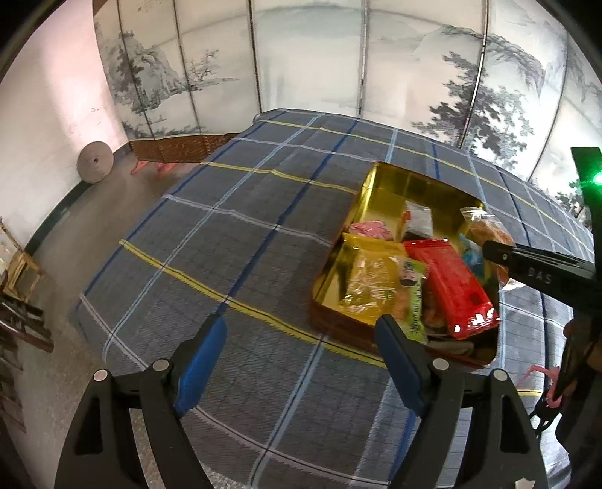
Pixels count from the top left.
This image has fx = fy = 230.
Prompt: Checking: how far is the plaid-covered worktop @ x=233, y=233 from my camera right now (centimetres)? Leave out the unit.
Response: 27.9

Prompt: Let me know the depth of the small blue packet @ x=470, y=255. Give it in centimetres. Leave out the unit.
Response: 19.8

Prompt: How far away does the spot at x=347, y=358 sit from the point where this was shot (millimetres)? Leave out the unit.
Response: 185

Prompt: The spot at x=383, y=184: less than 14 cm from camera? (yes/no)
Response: no

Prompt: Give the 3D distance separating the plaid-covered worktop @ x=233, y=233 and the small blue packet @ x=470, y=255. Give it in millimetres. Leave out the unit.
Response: 277

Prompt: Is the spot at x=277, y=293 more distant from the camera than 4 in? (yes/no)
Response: yes

